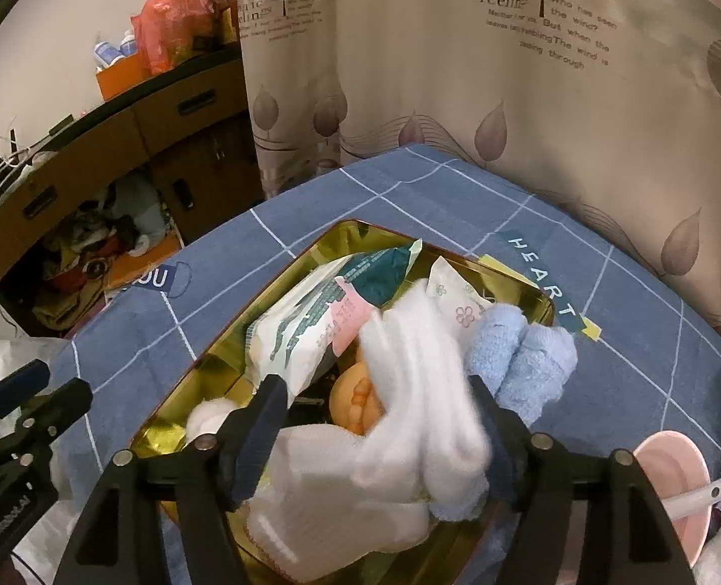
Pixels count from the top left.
What's the distance to pixel (x=438, y=500) from the camera position? Use m. Roughly is fine. Return JSON. Answer: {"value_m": 0.10}
Out of pixel (x=246, y=462) and pixel (x=435, y=242), which is closer in? Return JSON. Answer: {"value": "pixel (x=246, y=462)"}
I want to know how far pixel (x=394, y=216) is from the camera. Use m. Roughly is fine. Return JSON. Answer: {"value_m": 0.32}
How far away from the viewer does pixel (x=417, y=101) sit? Use m. Roughly is fine. Return JSON. Answer: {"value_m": 0.40}
Estimate the camera's range to pixel (x=172, y=100). Use m. Roughly is fine. Return JSON. Answer: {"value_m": 0.47}
